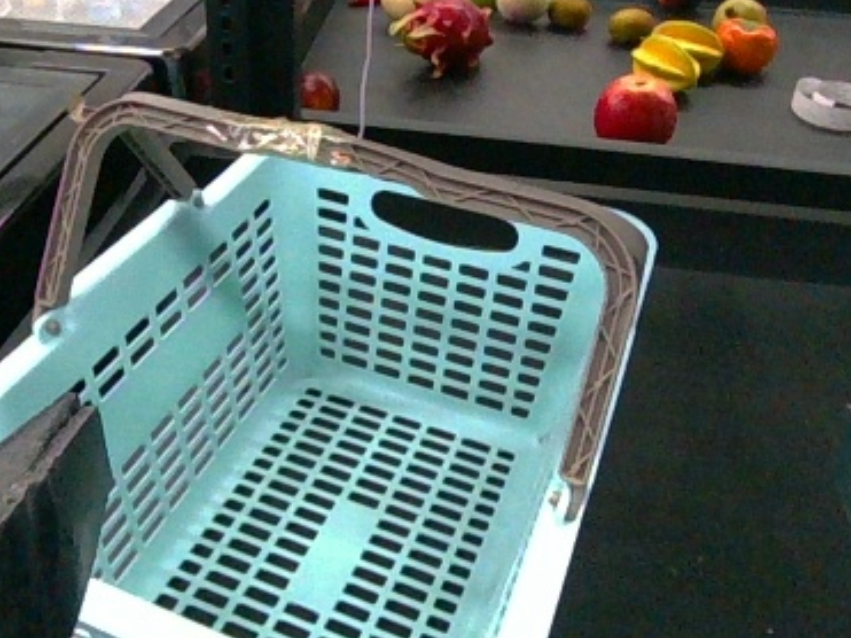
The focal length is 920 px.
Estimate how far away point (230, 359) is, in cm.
62.7
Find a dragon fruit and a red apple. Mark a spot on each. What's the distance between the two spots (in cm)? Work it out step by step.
Dragon fruit: pixel (448, 30), depth ≈ 123.1 cm
Red apple: pixel (636, 109), depth ≈ 108.0 cm
Gap in the image plane ≈ 24.6 cm
Depth gap = 123.1 - 108.0 = 15.1 cm
Total distance = sqrt(gap in the image plane^2 + depth gap^2) = sqrt(24.6^2 + 15.1^2) = 28.9 cm
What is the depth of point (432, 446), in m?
0.677
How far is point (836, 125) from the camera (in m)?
1.192
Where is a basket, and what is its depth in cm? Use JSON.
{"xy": [356, 407], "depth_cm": 70.3}
